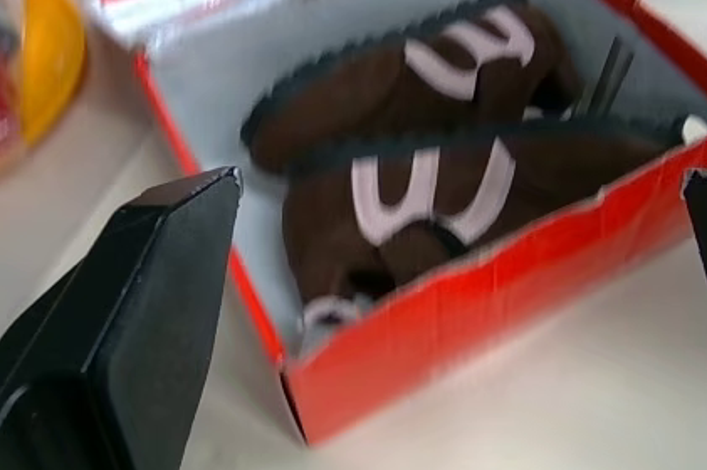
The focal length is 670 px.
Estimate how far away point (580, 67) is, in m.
0.324
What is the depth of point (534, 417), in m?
0.252
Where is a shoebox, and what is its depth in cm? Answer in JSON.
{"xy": [220, 24], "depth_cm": 28.9}
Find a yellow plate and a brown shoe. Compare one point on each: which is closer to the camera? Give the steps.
Yellow plate: at (52, 47), depth ≈ 37.1 cm
Brown shoe: at (489, 61), depth ≈ 30.5 cm
Compare the depths: 30.5 < 37.1
Closer: brown shoe
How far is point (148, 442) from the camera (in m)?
0.067
